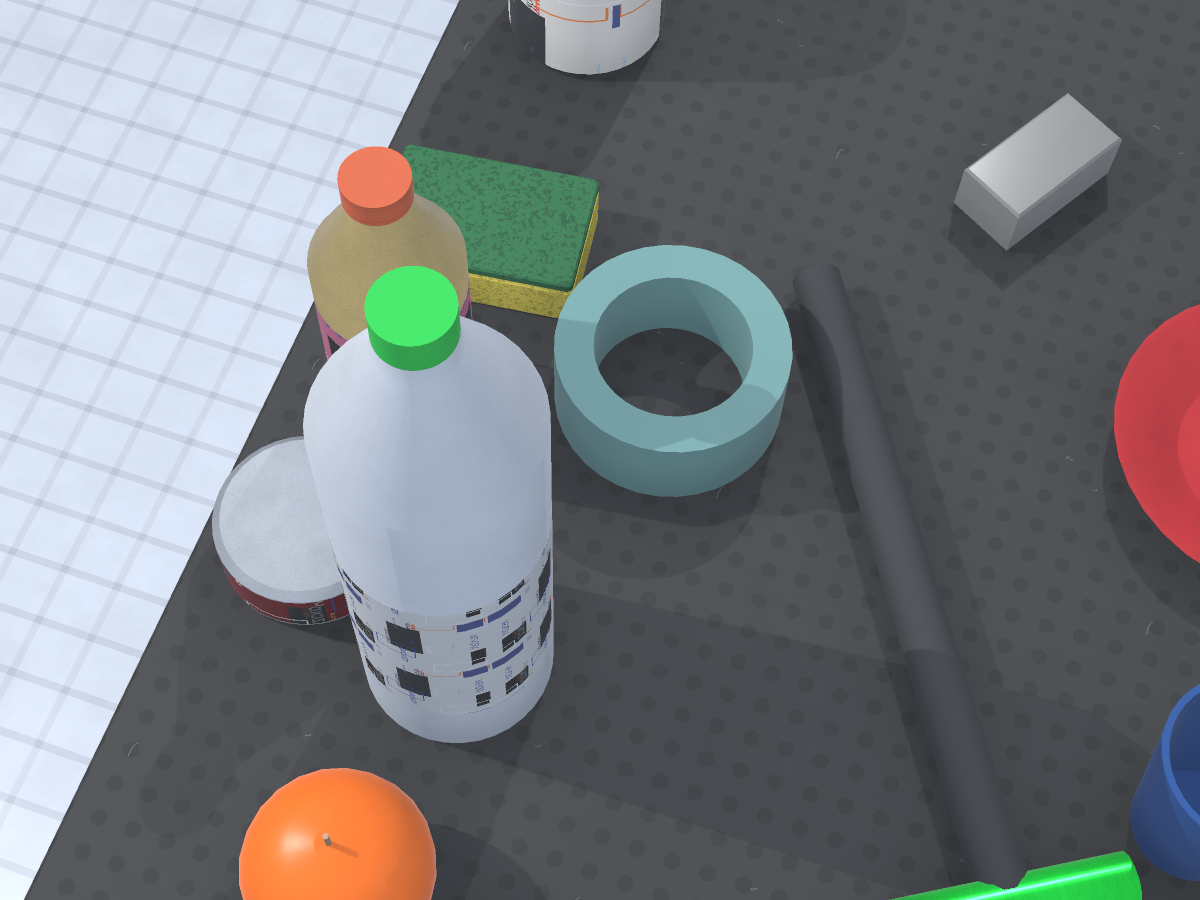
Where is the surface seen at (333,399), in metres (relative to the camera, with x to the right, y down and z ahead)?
(-0.091, -0.017, 0.656)

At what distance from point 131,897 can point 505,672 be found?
0.195 metres

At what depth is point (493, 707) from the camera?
2.746 ft

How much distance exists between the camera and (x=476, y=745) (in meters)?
0.869

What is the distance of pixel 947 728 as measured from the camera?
33.50 inches

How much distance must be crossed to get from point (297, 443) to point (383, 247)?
0.147m

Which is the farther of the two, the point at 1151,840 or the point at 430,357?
the point at 1151,840

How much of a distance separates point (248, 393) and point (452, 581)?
3.634ft

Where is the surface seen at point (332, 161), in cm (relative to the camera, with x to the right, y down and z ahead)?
(-26.4, -28.5, 189.0)

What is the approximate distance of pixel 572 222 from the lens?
956 mm

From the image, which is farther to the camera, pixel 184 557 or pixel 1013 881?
pixel 184 557

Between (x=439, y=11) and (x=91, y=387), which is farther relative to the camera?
(x=439, y=11)

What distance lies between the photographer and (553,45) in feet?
3.336

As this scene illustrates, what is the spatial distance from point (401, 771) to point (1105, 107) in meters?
0.521

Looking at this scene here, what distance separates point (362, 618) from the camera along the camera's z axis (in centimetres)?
76.9

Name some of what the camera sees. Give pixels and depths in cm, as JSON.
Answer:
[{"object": "sponge", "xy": [513, 225], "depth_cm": 95.5}]

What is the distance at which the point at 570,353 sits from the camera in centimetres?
90.6

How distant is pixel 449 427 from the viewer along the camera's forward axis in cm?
63.9
